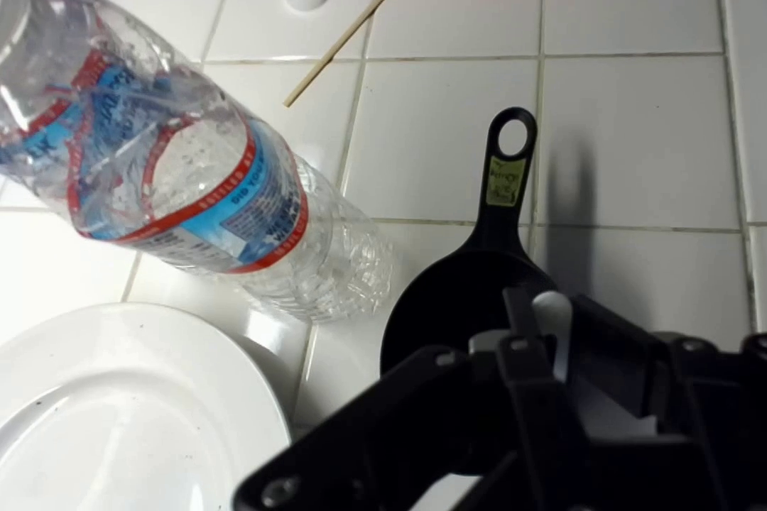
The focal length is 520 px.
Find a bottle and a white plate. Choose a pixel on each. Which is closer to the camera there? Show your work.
Bottle: pixel (175, 179), depth: about 13.5 cm
White plate: pixel (143, 423), depth: about 25.7 cm
Compare the depths: 13.5 < 25.7
Closer: bottle
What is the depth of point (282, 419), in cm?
23.4
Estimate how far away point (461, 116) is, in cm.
30.7
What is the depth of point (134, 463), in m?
0.25
